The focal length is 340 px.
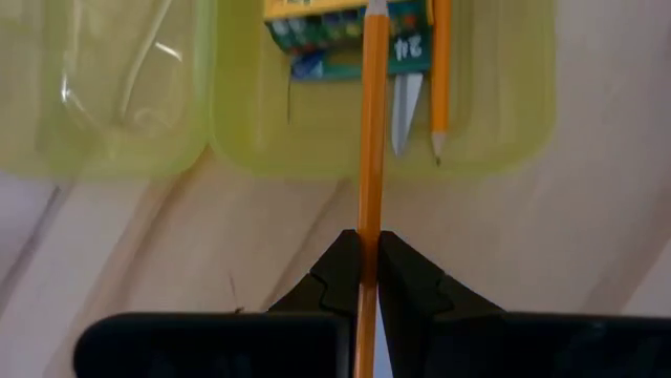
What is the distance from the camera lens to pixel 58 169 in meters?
0.195

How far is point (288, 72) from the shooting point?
177mm

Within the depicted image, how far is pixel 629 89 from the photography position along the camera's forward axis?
0.151m

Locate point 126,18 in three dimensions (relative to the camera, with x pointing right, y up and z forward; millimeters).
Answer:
(-124, 101, 196)

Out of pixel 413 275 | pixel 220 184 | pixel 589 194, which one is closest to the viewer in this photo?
pixel 413 275

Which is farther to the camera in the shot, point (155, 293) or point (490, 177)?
point (155, 293)

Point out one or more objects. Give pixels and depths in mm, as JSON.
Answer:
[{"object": "scissors blade", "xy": [405, 116], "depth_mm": 163}]

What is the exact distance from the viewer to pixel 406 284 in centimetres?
7.1

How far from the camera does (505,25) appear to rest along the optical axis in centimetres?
15.6

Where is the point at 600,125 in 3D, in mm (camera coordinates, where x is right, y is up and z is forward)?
(118, 30, 151)

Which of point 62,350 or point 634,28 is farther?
point 62,350

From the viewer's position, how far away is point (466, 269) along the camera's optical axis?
158 millimetres

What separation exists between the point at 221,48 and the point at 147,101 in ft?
0.190

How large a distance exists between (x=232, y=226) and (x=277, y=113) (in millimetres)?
63

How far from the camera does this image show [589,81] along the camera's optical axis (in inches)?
5.97

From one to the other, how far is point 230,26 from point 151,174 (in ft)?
0.296

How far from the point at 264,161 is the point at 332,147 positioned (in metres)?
0.036

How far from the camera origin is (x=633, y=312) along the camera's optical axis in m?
0.145
